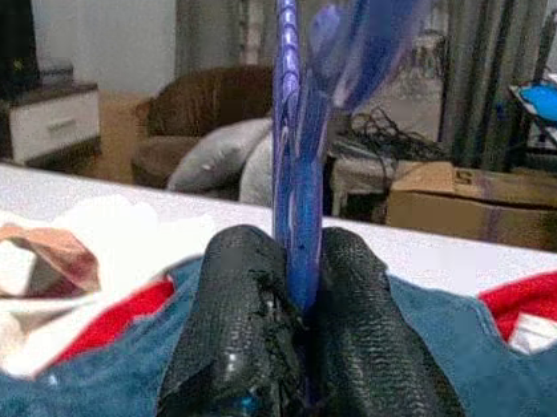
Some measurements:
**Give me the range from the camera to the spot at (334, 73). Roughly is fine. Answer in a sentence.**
It's about 6 cm away.

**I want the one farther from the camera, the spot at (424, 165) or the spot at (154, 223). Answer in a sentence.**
I'd go with the spot at (424, 165).

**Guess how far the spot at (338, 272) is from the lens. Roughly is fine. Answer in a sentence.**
It's 8 cm away.

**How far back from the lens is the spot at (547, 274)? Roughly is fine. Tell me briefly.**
Depth: 54 cm.

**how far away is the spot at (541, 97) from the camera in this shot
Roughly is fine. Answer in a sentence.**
The camera is 129 cm from the spot at (541, 97).

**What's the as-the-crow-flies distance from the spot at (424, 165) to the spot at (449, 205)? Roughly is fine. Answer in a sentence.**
I'd say 22 cm.

